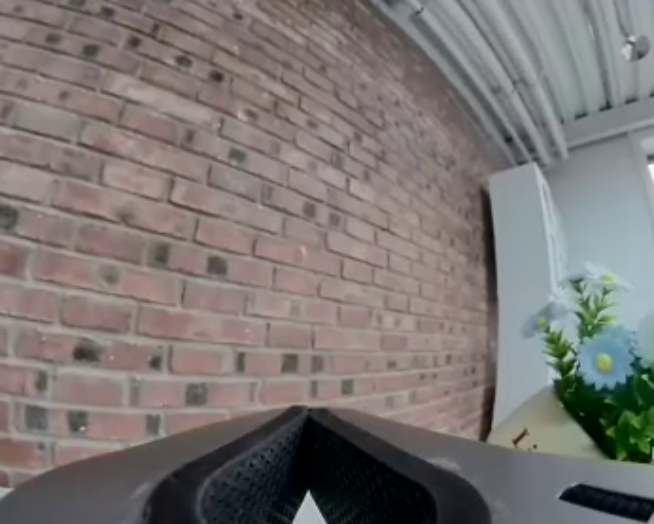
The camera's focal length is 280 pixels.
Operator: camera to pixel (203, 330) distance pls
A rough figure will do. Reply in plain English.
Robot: The distance between the camera and pixel (203, 330) comes out to 47 centimeters.
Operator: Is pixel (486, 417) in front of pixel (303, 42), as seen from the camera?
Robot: No.
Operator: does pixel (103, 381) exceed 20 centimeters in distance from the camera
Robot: Yes.
